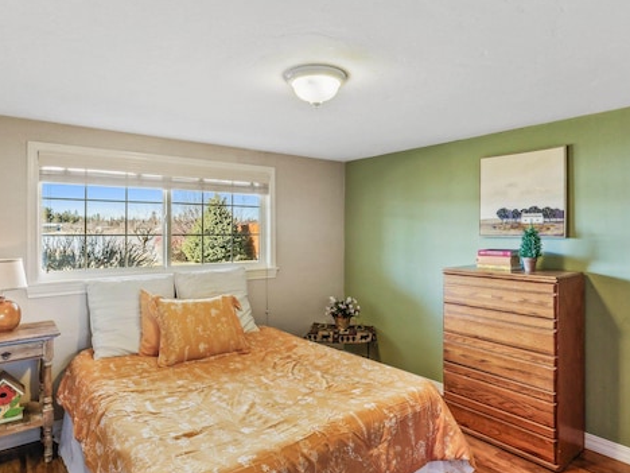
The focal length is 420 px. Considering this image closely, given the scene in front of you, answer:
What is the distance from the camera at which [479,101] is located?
96.7 inches

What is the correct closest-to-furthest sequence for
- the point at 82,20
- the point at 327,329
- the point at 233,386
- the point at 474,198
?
the point at 82,20 → the point at 233,386 → the point at 474,198 → the point at 327,329

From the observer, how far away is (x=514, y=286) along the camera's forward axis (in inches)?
106

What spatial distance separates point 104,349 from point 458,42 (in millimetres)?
2709

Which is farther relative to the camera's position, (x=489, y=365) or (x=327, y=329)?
(x=327, y=329)

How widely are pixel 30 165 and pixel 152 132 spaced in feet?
2.75

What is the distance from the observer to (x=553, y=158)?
2880 millimetres

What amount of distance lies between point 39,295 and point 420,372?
3077 mm

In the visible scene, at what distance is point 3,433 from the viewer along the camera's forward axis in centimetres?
248

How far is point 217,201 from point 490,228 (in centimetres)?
232

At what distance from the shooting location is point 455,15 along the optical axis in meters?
1.46

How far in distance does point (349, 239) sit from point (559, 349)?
241 cm

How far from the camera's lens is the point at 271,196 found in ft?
13.3

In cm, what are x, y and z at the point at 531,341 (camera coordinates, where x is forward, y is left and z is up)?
(261, -134, -65)

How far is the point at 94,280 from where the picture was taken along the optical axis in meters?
2.99

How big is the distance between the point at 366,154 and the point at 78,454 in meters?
3.23

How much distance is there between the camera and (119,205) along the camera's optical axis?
3315 millimetres

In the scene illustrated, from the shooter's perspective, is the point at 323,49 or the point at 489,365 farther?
the point at 489,365

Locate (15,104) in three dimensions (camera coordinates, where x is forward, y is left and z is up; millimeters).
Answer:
(2504, 1785, 789)

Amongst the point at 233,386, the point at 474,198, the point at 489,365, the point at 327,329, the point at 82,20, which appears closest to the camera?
the point at 82,20

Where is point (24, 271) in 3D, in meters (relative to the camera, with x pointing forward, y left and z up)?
(2.81, 1.92, -0.23)

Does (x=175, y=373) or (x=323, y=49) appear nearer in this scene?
(x=323, y=49)

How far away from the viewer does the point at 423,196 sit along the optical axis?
3788 mm
